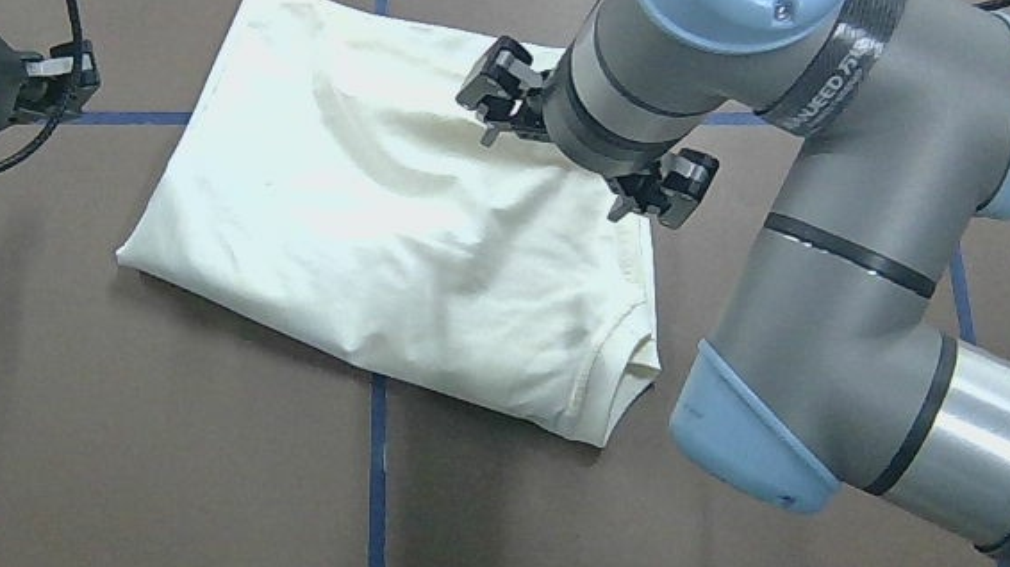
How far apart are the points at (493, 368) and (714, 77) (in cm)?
32.7
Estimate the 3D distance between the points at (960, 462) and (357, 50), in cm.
52.4
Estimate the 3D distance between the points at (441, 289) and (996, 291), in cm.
38.2
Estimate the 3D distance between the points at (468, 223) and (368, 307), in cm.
9.0
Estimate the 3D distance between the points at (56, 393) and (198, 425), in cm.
9.8
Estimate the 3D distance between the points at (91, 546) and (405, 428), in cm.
21.3
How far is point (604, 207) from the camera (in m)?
0.87
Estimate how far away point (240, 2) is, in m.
0.92
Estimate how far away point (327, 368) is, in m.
0.83
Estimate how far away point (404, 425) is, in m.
0.82
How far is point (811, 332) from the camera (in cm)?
50.5
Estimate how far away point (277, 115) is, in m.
0.87
